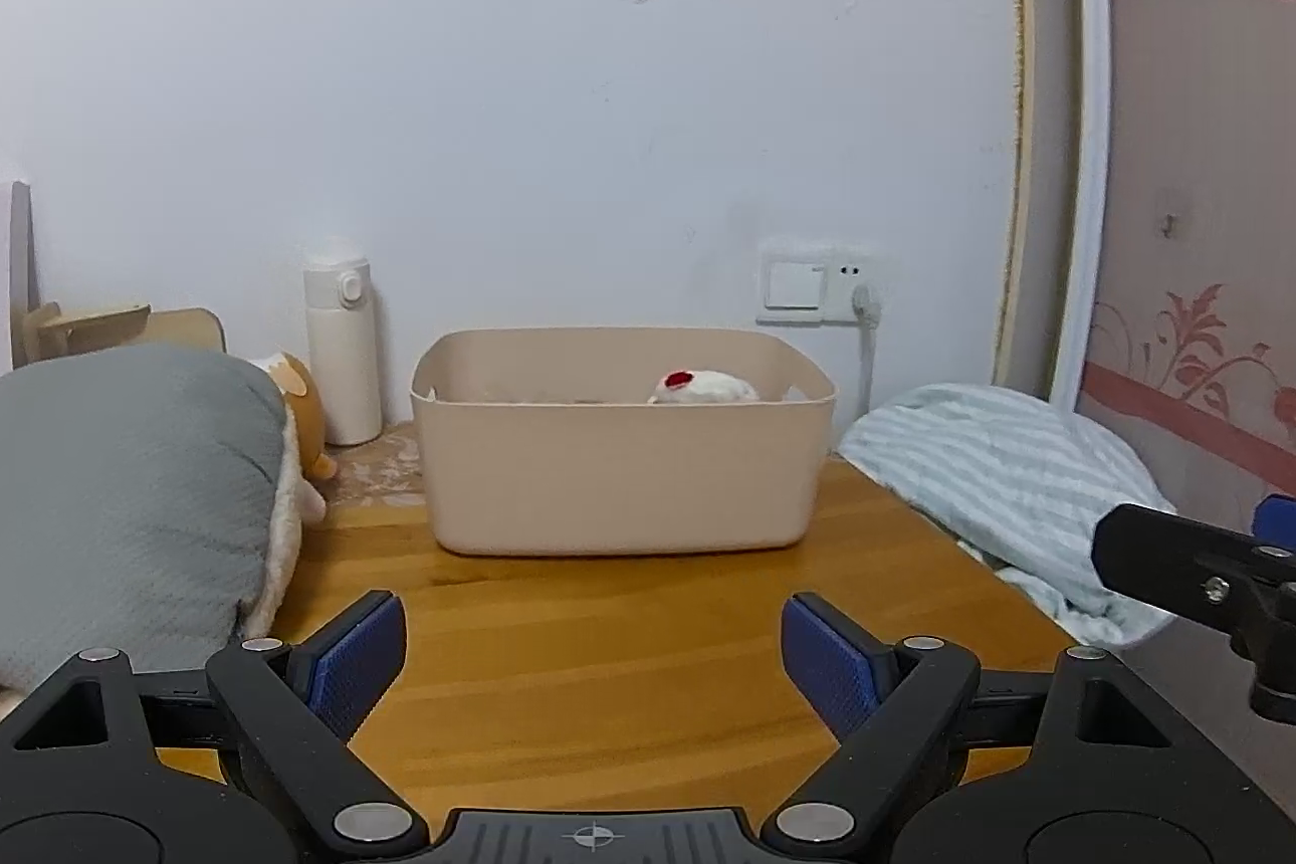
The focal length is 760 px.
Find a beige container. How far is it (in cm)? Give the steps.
Position in the image: (623, 461)
Edges: (418, 442), (831, 442)
Size in the image = 831 − 418 = 413 px
Physical size ≈ 27.7 cm
Distance from the camera = focal length × physical size / size in the image = 760 × 27.7 / 413 = 51.0 cm
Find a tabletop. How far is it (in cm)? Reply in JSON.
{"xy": [598, 672], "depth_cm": 40.5}
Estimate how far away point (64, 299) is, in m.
0.629
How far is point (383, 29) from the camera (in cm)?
63.2
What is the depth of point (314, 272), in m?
0.640
